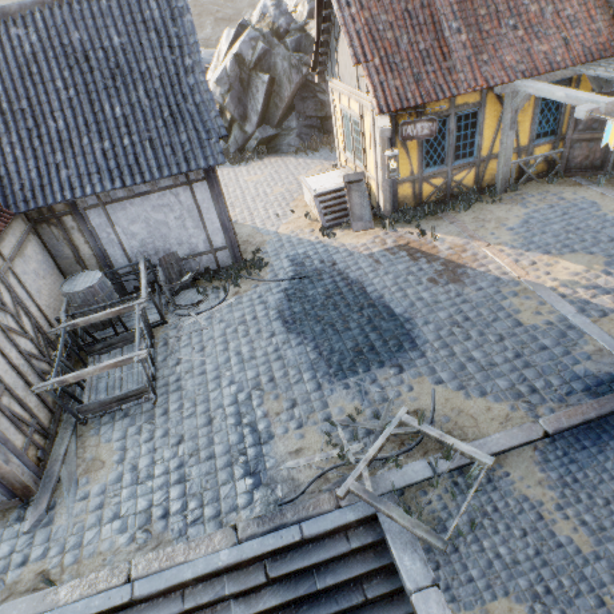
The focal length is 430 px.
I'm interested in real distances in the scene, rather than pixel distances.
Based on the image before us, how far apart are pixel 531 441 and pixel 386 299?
163 inches

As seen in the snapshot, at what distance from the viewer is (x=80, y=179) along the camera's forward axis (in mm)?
8713

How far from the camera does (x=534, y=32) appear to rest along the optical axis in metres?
10.7

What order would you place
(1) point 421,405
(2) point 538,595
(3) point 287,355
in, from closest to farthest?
(2) point 538,595, (1) point 421,405, (3) point 287,355

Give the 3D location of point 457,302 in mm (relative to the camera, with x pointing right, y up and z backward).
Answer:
(3127, 81, -8817)

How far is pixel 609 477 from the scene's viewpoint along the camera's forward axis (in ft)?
18.1

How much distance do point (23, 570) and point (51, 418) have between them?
8.75ft

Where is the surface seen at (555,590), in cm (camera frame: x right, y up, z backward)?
(281, -320, -464)

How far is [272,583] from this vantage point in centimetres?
549

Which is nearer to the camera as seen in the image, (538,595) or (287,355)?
(538,595)

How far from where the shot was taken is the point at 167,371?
8.61 m

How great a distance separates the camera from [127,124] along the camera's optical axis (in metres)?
8.87

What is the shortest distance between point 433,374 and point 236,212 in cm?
923

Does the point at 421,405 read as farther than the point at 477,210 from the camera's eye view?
No

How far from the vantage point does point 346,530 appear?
5.69 meters

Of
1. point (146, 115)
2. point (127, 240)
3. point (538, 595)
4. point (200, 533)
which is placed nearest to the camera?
point (538, 595)

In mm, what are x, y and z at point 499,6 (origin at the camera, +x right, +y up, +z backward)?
(4767, 7392, -10730)

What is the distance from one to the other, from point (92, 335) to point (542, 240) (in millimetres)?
10505

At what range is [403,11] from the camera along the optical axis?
10.4 meters

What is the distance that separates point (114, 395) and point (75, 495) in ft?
5.72

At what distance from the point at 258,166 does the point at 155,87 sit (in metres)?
8.70

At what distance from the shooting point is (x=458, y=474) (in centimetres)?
591
